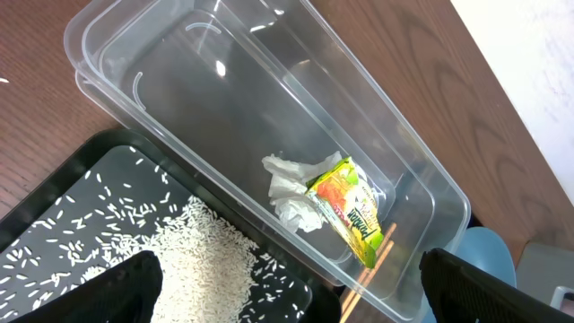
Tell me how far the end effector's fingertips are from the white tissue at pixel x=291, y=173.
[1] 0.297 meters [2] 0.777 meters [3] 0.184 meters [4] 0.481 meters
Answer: [3]
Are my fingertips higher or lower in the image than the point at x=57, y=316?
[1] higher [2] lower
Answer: [1]
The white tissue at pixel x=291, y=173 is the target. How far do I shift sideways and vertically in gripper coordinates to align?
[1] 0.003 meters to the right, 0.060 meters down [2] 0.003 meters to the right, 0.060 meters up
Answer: [1]
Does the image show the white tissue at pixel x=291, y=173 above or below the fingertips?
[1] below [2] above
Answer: [2]
